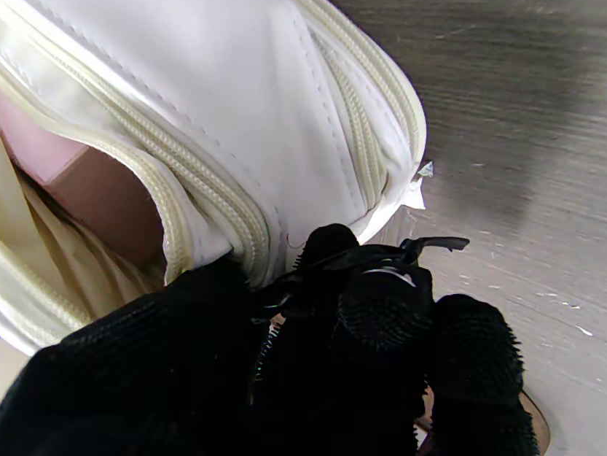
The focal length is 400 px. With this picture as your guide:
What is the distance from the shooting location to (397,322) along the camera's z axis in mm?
91

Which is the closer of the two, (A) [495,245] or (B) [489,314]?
(B) [489,314]

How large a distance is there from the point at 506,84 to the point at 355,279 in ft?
0.202

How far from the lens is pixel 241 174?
0.096 m

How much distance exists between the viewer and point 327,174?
111mm

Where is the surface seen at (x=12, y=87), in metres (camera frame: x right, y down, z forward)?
(-0.065, -0.032, 0.082)

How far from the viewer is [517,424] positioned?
9.4cm

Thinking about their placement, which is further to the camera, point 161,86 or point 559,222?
point 559,222

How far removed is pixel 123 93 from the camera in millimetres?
85

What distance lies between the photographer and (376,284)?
9.5cm

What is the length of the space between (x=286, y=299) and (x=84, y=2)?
3.20 inches

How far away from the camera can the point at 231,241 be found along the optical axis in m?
0.099

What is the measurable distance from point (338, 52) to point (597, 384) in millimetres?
154

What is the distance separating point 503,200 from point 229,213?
8.6 centimetres

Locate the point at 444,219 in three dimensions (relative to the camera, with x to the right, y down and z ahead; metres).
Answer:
(0.050, -0.003, 0.153)

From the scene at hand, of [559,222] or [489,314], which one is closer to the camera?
[489,314]

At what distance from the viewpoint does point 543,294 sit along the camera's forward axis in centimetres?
14.7
